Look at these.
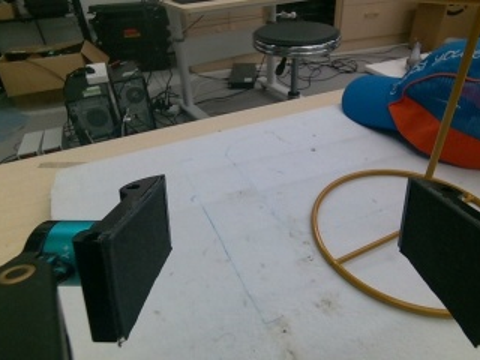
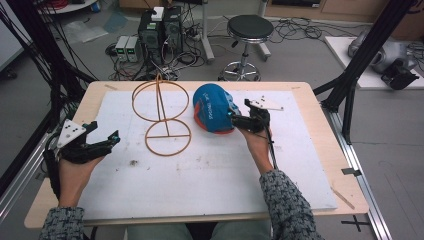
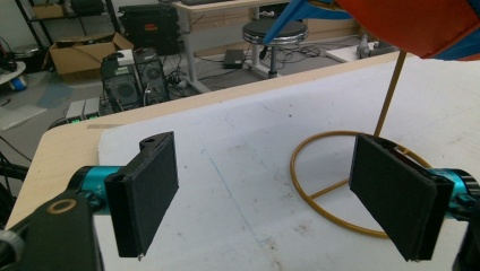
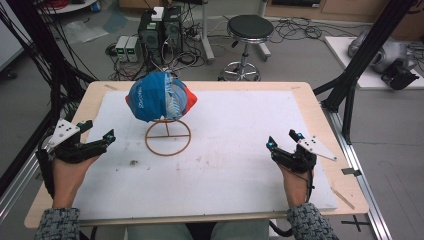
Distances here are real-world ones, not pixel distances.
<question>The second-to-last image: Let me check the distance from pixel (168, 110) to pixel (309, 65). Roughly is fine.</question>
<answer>About 2.16m</answer>
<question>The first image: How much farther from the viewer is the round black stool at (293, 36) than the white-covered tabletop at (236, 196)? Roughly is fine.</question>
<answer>About 0.80m</answer>
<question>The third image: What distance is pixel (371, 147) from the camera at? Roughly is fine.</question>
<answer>About 0.09m</answer>
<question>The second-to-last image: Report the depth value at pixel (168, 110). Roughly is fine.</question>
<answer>About 0.43m</answer>
